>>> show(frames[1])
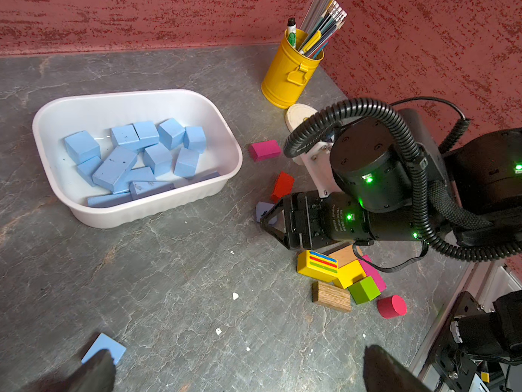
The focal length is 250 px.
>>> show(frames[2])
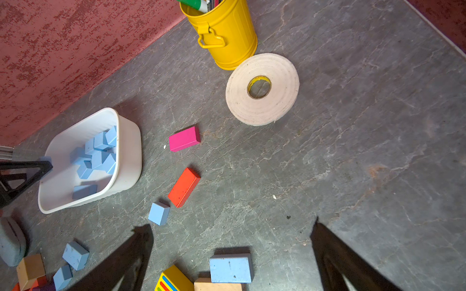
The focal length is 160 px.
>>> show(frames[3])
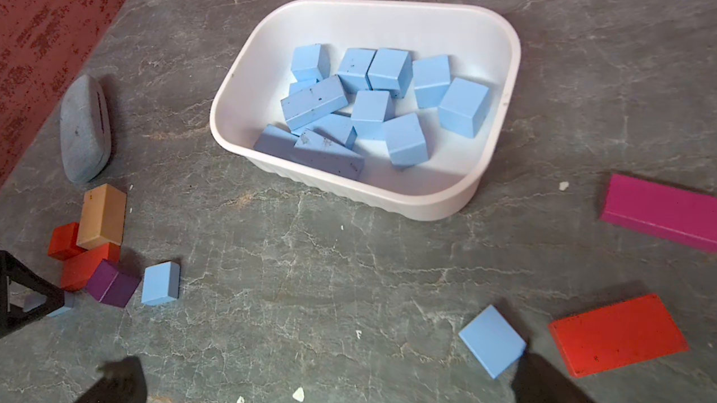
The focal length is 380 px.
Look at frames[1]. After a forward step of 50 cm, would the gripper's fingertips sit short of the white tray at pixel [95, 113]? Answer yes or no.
no

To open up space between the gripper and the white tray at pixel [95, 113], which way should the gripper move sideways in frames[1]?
right

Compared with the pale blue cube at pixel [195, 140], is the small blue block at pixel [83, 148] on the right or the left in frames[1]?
left

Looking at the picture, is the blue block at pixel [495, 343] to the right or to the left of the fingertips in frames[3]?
right

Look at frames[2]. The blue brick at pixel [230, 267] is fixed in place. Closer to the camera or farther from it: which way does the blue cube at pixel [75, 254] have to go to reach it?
closer

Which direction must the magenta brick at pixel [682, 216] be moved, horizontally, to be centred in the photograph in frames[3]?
left

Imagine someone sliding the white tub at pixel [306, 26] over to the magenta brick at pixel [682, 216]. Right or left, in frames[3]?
right

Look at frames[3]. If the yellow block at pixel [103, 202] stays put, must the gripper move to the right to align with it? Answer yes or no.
no

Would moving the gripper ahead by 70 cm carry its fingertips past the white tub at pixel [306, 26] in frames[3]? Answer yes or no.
yes

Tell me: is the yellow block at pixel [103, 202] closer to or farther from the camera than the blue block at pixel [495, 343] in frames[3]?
farther

